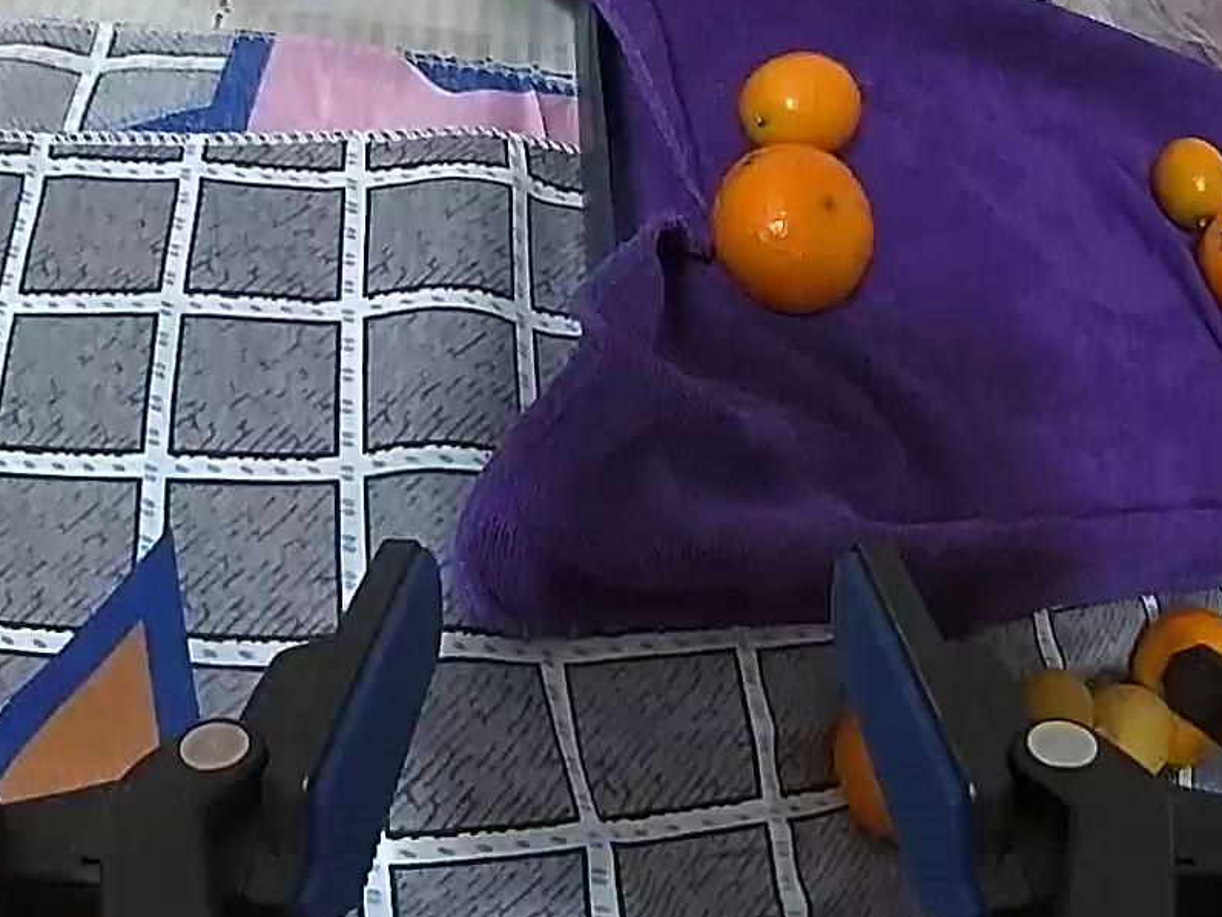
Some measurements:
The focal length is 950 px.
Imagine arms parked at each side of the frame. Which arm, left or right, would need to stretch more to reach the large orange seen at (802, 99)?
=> left
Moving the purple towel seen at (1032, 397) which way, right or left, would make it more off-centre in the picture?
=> right
